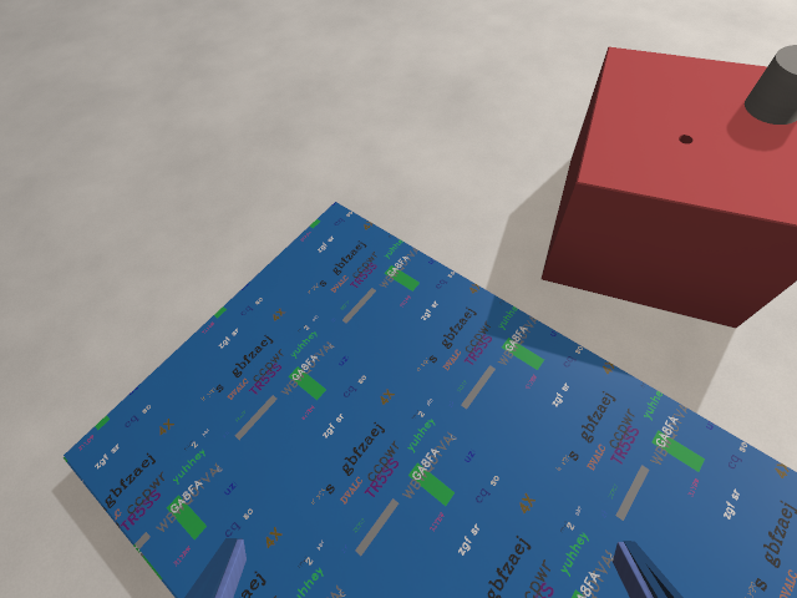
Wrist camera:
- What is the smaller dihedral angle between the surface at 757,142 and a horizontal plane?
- roughly 0°
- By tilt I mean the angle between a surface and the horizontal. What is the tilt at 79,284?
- roughly 0°
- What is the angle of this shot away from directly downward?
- roughly 31°
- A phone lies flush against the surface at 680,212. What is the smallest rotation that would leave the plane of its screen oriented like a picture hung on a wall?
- roughly 0°
